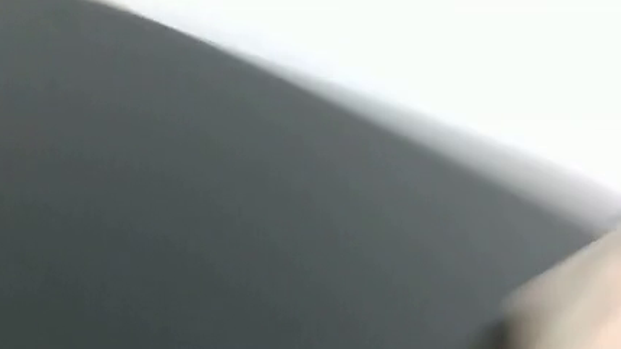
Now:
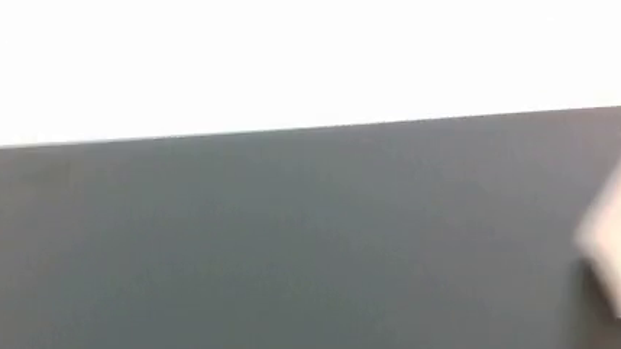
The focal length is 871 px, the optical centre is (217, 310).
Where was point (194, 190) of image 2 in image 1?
[173, 88]
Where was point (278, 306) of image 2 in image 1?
[225, 218]
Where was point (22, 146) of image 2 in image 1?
out of view
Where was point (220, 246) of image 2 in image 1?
[184, 146]
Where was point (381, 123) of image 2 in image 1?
[364, 110]
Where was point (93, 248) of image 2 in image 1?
[55, 94]
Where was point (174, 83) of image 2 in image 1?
out of view
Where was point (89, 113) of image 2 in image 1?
out of view
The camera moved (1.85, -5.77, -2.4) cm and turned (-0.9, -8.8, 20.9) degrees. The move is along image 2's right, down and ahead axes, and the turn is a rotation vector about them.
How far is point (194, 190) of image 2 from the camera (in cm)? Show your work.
Same point in image 1: (173, 88)
Lens distortion: small
Corrected for the turn = (173, 88) rotated by (0.9, 8.8, -20.9) degrees = (225, 81)
Parallax in y = 81 - 190 = -109 px
Pixels from centre = 81 - 310 = -229 px
Depth = (focal length * move down - pixels from centre * move ahead) / parallax = (871 * (-5.77) - (-229) * (-2.4)) / (-109) = (-5025.67 - 549.6) / (-109) = -5575.27 / (-109) = 51.1 cm
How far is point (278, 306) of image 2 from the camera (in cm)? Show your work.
Same point in image 1: (225, 218)
Lens distortion: small
Corrected for the turn = (225, 218) rotated by (0.9, 8.8, -20.9) degrees = (321, 182)
Parallax in y = 182 - 306 = -124 px
Pixels from centre = 182 - 310 = -128 px
Depth = (focal length * move down - pixels from centre * move ahead) / parallax = (871 * (-5.77) - (-128) * (-2.4)) / (-124) = (-5025.67 - 307.2) / (-124) = -5332.87 / (-124) = 43.0 cm
